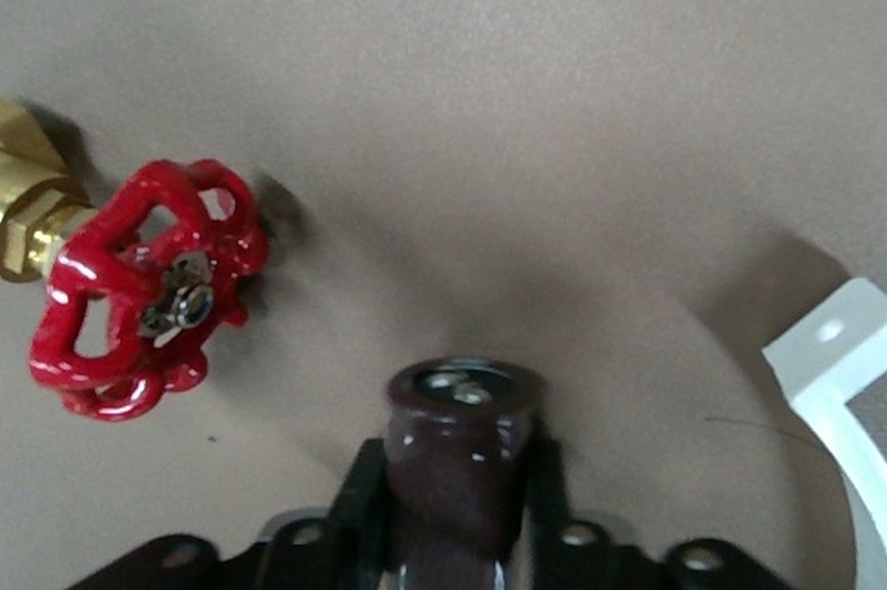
**Question:** How far does the camera sit from the small red-handled valve at pixel (166, 286)?
**Answer:** approx. 12.0 cm

**Question:** wondering how long the small red-handled valve at pixel (166, 286) is
**Answer:** approx. 4.6 cm

